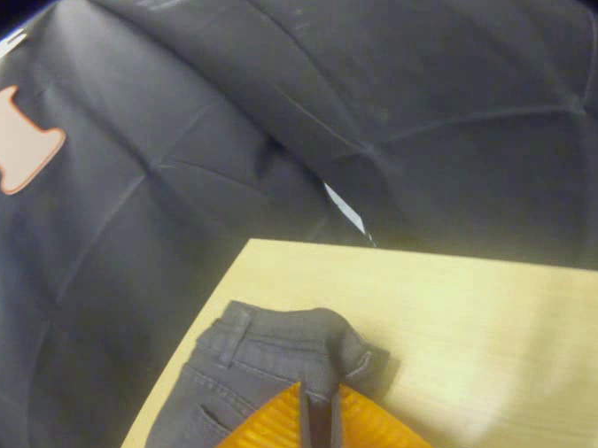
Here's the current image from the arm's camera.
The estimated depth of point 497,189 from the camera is 14 inches.
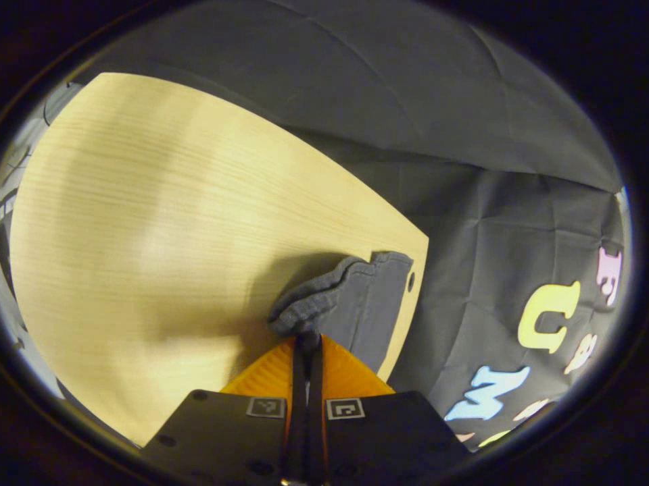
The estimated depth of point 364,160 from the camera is 47 inches.
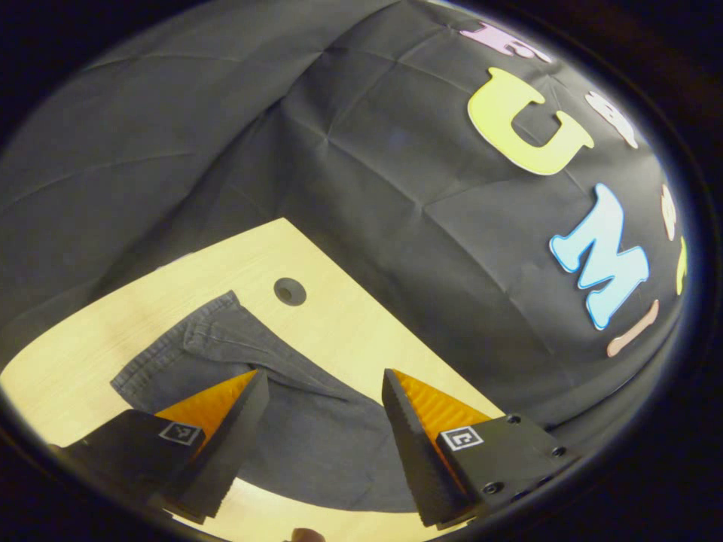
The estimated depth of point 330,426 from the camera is 11 inches.
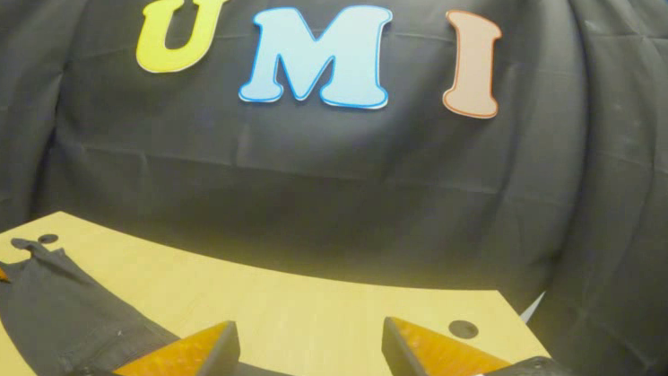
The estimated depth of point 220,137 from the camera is 27 inches.
